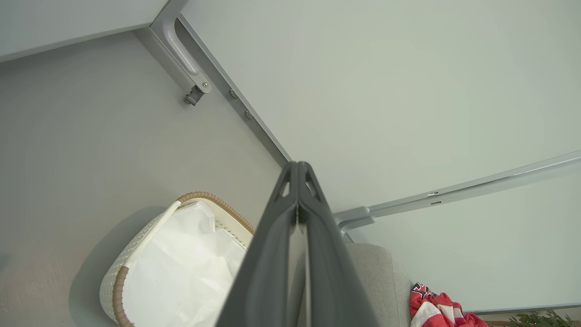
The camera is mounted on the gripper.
1. How far from the camera would you say the spot at (539, 144) is (cm)? Just the number.
61.2
2. Locate the seat with one point. It may not be in the frame, in which case answer skip.
(372, 272)
3. Locate the basket and estimate the distance from the camera (cm). It may not be in the frame, in which case answer skip.
(217, 204), 44.1 cm
4. Locate the red clothing and estimate the distance from the camera (cm). It may not be in the frame, in which case answer skip.
(435, 309), 53.6 cm
